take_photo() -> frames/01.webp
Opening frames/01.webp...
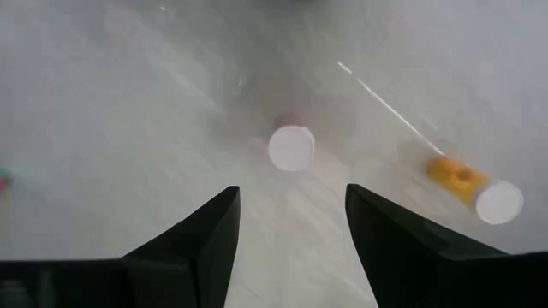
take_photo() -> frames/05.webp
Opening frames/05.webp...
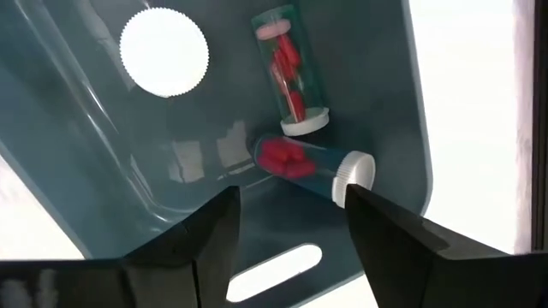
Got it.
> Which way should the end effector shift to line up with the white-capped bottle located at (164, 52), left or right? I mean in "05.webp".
left
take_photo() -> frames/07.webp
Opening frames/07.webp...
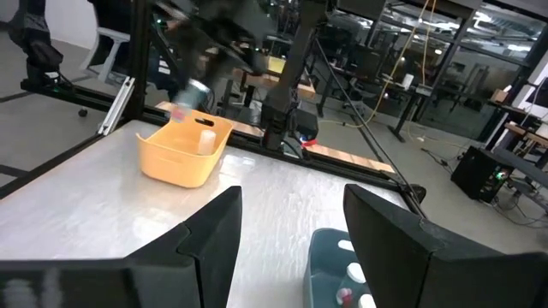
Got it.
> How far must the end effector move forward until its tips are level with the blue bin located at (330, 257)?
8.9 inches
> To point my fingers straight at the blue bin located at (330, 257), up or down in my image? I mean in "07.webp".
down
